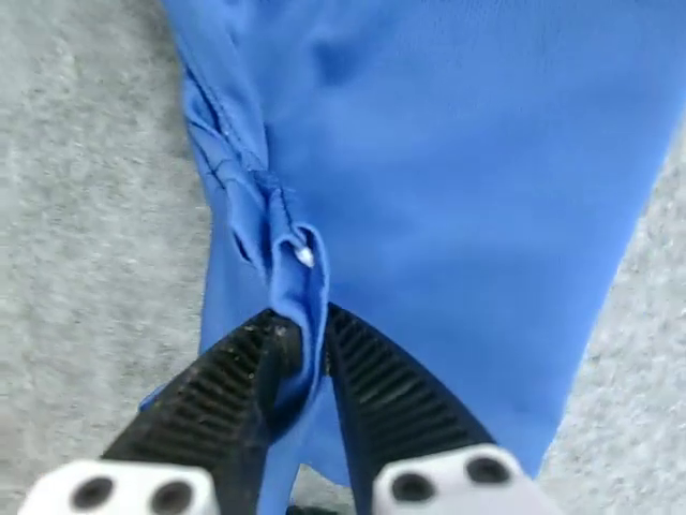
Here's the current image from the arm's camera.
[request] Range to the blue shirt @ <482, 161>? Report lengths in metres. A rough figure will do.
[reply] Its depth is about 0.15 m.
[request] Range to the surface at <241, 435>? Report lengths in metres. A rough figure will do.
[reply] Its depth is about 0.09 m.
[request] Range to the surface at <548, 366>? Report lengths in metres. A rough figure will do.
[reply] Its depth is about 0.18 m.
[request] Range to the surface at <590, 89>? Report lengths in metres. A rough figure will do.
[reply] Its depth is about 0.14 m.
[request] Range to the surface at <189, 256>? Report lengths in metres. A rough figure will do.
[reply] Its depth is about 0.17 m.
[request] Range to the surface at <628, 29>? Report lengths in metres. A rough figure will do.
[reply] Its depth is about 0.14 m.
